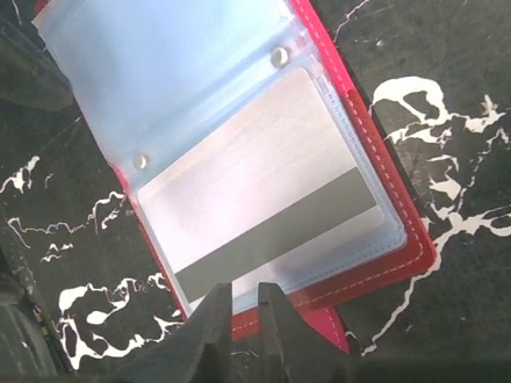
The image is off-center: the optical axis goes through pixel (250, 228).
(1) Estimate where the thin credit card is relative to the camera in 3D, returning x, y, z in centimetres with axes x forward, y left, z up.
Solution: (16.9, -0.4, 0.9)
